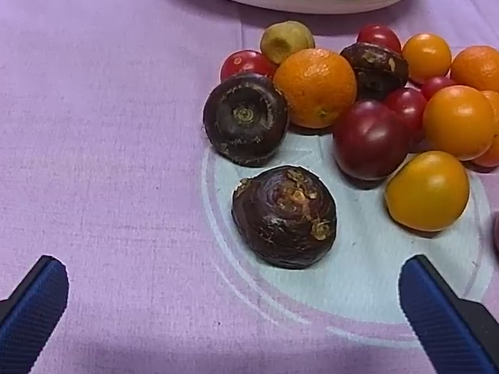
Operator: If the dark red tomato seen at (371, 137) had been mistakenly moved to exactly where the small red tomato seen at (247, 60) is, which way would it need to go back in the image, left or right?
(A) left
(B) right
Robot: B
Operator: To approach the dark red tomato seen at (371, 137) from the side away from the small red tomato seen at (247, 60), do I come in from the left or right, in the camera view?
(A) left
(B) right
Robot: B
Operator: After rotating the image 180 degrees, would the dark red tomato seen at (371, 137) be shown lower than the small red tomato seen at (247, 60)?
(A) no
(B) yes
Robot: A
